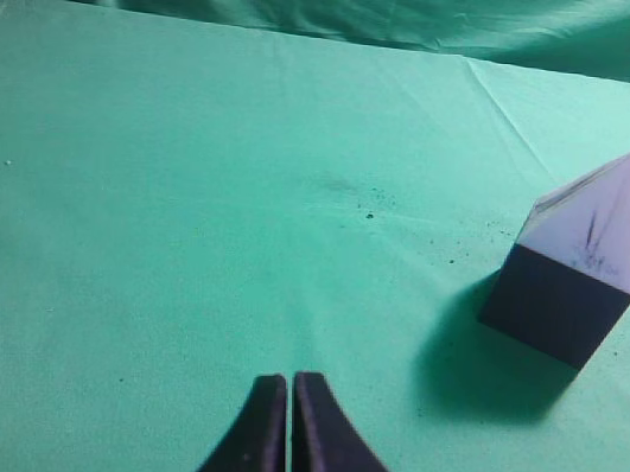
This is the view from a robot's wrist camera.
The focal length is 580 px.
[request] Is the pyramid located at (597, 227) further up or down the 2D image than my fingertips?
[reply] Up
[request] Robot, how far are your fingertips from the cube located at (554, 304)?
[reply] 9.6 inches
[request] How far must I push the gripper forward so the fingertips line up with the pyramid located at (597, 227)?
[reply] 8.0 inches
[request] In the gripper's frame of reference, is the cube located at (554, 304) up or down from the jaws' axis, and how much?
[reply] Down 2.4 inches
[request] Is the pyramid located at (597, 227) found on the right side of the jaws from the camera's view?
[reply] Yes
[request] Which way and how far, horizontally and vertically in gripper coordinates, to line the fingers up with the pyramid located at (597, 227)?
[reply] Right 6.5 inches, down 0.9 inches
